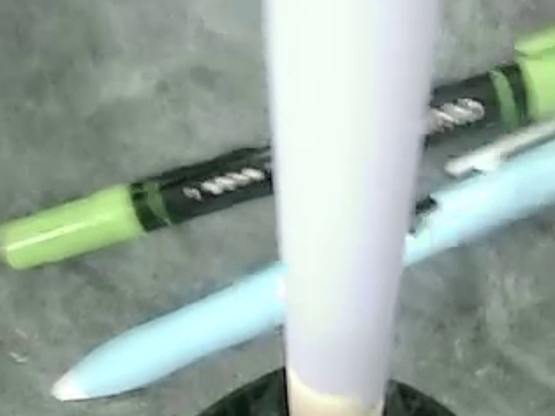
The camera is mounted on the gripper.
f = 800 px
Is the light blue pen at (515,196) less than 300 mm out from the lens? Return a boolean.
True

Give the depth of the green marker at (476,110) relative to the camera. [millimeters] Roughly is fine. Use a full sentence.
Seen from the camera, the green marker at (476,110) lies at a depth of 151 mm.

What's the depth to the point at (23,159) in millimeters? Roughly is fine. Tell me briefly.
The point at (23,159) is at a depth of 161 mm.

